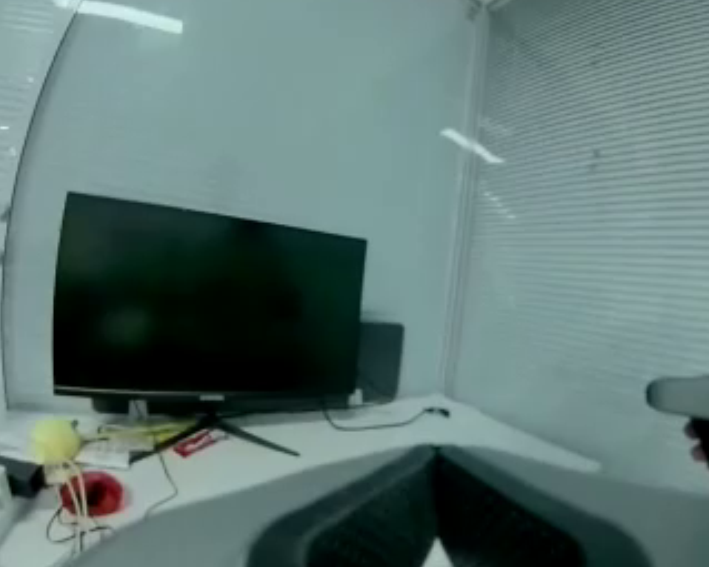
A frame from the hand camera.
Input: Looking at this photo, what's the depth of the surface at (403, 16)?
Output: 36.2 inches from the camera.
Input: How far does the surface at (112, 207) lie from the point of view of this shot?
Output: Its depth is about 21.2 inches.
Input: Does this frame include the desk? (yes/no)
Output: yes
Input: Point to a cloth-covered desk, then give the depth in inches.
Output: I can't tell, because I don't see any cloth-covered desk.
